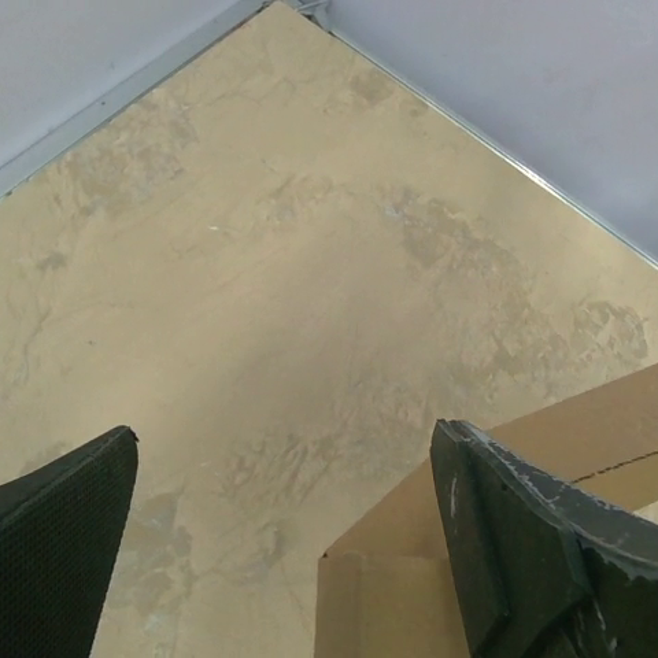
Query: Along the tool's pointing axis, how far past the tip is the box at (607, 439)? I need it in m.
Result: About 0.009 meters.
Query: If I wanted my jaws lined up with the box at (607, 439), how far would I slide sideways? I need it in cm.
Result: Roughly 8.9 centimeters to the right for the box at (607, 439).
